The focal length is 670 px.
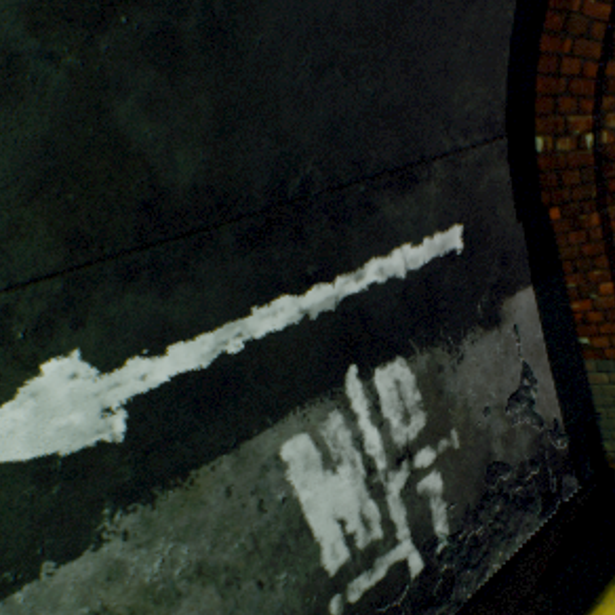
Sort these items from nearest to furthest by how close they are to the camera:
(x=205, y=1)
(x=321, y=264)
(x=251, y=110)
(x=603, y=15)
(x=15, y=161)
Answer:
(x=15, y=161)
(x=205, y=1)
(x=251, y=110)
(x=321, y=264)
(x=603, y=15)

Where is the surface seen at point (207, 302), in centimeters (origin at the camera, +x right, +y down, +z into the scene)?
(-39, 0, 297)

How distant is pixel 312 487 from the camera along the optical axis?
3.24 m

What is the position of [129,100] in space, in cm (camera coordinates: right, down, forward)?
(-58, -69, 264)

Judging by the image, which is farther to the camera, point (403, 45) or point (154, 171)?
point (403, 45)

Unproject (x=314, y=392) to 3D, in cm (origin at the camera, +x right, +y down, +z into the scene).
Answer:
(5, 43, 330)

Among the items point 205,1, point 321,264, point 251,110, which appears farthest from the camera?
point 321,264

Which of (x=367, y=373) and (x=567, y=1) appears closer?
(x=367, y=373)

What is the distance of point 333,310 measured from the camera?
3.40 m

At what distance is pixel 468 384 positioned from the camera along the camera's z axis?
3988mm

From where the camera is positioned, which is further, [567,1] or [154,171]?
[567,1]

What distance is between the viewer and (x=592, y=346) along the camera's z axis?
15.0ft

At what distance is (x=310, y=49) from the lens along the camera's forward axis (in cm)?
309

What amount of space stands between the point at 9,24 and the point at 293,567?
7.66ft

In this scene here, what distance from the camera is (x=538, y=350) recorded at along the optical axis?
444 cm

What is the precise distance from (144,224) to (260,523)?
1.37 metres

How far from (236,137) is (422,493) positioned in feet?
6.80

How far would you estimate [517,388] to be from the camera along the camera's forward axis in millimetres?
4275

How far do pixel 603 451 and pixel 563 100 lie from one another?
8.22ft

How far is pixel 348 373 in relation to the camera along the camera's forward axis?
11.3 ft

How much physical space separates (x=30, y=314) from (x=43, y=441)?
448 millimetres

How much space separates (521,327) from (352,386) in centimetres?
151

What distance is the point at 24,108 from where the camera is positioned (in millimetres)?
2425
